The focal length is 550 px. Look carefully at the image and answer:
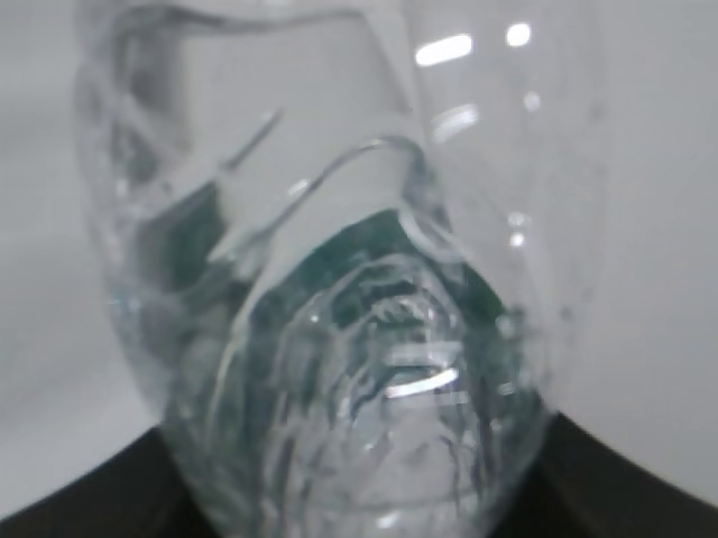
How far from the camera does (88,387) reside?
8.77 inches

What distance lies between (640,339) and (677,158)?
0.094 meters

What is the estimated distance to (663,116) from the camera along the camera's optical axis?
11.34 inches

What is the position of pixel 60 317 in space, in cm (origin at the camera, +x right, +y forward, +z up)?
(-12.0, 22.1, -2.8)

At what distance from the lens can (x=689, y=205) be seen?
0.890 ft

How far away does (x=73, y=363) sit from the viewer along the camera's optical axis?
0.725ft

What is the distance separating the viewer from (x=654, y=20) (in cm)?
29.9

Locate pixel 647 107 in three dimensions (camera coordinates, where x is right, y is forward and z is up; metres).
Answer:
(0.150, 0.292, 0.074)

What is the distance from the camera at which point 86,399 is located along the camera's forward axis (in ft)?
0.728

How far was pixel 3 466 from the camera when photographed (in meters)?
0.207

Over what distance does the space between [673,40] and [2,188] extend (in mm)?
326

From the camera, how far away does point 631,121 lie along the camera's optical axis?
29.2 cm

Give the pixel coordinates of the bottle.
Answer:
(338, 337)
